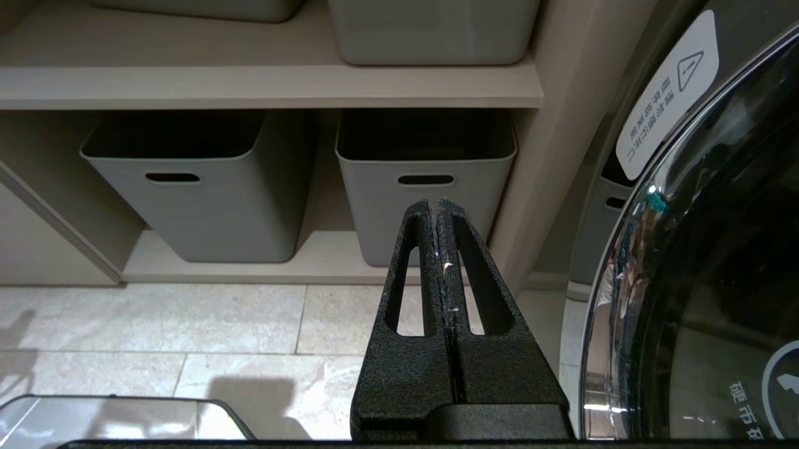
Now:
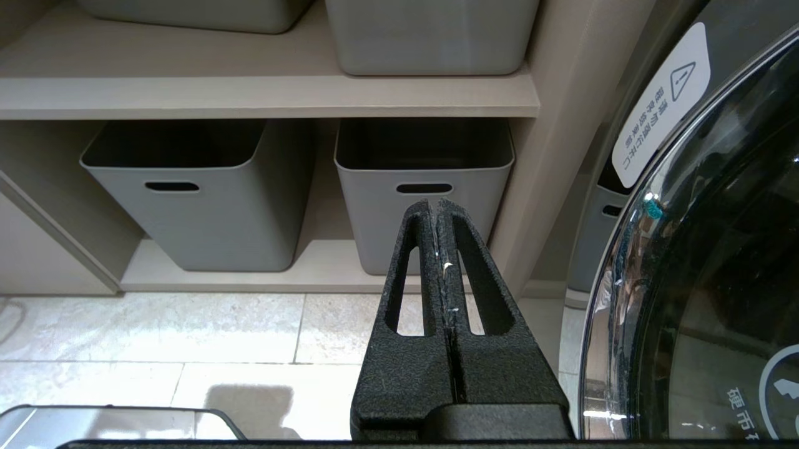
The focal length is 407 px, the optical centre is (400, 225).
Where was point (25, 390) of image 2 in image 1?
[29, 379]
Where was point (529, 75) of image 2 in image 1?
[533, 64]
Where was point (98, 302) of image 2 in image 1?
[100, 293]
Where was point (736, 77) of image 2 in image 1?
[746, 66]
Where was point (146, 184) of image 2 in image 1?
[147, 175]
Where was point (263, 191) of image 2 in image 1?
[264, 182]
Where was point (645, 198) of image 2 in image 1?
[649, 191]
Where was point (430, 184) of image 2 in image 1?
[432, 175]
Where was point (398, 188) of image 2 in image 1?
[400, 179]
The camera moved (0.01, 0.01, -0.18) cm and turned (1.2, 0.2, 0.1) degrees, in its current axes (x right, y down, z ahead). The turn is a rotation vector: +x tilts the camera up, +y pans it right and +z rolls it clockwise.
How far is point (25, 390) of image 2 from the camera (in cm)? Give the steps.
In image 1: (29, 379)
Lens distortion: small
With the camera's turn undone = (29, 379) rotated by (-1.2, -0.2, -0.1) degrees = (24, 390)
Shift in x = 24 - 25 = -1 px, too small to triangulate
Depth by eye ≈ 71.4 cm
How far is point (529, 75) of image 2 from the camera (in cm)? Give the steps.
In image 1: (533, 64)
Lens distortion: small
With the camera's turn undone = (533, 64) rotated by (-1.2, -0.2, -0.1) degrees = (530, 74)
Shift in x = 530 - 529 = 1 px, too small to triangulate
Depth by eye ≈ 49.5 cm
